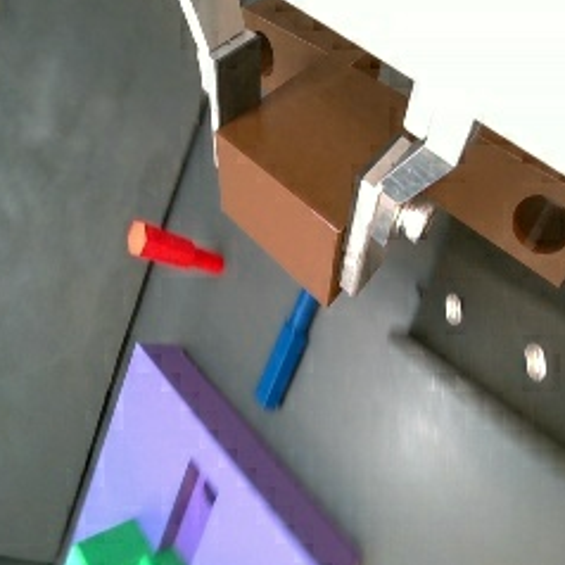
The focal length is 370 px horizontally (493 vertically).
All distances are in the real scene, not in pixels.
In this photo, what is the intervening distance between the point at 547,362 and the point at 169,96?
37.0 cm

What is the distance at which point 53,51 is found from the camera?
1.160 ft

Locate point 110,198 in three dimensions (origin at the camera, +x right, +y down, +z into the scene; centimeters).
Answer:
(-18.6, -6.9, 39.4)

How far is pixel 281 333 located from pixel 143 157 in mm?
217

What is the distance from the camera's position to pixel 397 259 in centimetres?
28.4

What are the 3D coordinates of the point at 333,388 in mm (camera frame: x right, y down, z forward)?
(41, 64, 300)

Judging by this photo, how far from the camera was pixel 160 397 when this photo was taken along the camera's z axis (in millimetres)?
323

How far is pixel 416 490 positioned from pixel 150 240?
0.785 feet

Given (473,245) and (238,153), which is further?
(473,245)

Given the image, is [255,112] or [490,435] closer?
[255,112]

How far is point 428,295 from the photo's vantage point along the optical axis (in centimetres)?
26.5

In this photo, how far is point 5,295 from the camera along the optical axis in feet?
1.27

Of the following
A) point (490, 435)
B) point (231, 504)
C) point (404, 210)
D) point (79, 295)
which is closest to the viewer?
point (404, 210)

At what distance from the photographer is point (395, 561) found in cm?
26.5

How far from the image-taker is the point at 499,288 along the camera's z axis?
9.55 inches

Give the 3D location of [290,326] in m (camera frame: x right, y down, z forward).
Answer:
(0.007, 0.027, 0.305)

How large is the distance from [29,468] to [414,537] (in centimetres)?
43.1

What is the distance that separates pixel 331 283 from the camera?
137 millimetres

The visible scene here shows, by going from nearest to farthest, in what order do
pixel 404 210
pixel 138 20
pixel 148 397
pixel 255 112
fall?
pixel 404 210, pixel 255 112, pixel 148 397, pixel 138 20

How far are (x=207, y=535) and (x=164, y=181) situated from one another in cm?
26.9

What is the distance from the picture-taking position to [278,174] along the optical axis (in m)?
0.14

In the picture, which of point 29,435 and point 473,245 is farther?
point 29,435
